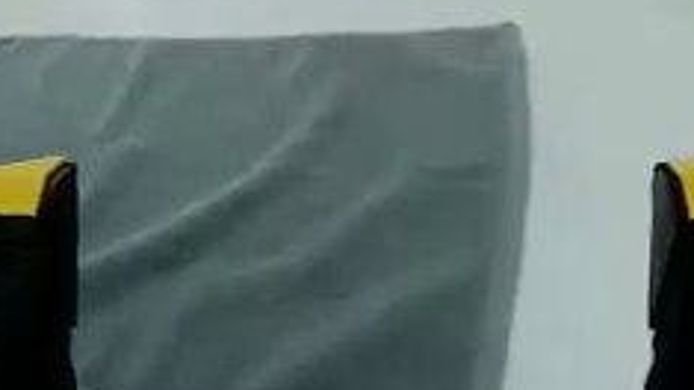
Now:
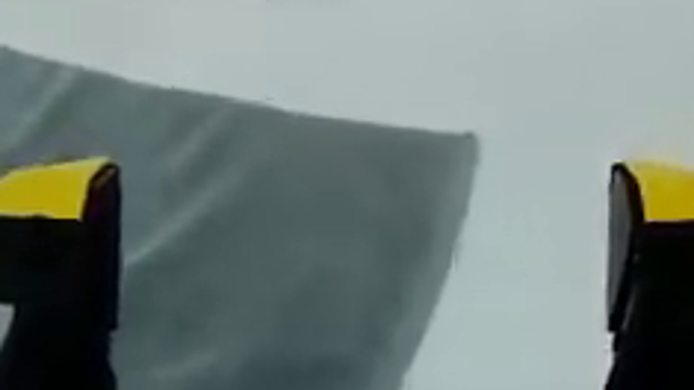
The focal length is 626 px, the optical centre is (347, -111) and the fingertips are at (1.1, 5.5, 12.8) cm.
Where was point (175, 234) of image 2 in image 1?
[284, 149]
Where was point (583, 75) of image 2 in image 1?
out of view
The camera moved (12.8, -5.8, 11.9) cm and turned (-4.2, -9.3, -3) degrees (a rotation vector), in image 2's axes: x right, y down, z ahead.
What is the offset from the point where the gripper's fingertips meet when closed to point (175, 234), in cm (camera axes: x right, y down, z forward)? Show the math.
Same point in image 1: (284, 149)
Lens distortion: too large to triangulate
Depth ~ 29.2 cm
Right of the camera ~ -9.3 cm
Down from the camera ~ 18.7 cm
From the fingertips = (right, down, depth) - fingertips = (-9.3, 18.7, 29.2) - (1.1, 5.5, 12.8) = (-10.4, 13.2, 16.4) cm
Between the fingers? no
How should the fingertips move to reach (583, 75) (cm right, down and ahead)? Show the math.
Same point in image 1: out of view, so can't triangulate
Depth ~ 34.8 cm
Right of the camera ~ 14.3 cm
Down from the camera ~ 11.3 cm
From the fingertips = (right, down, depth) - fingertips = (14.3, 11.3, 34.8) - (1.1, 5.5, 12.8) = (13.2, 5.8, 22.0) cm
Between the fingers? no
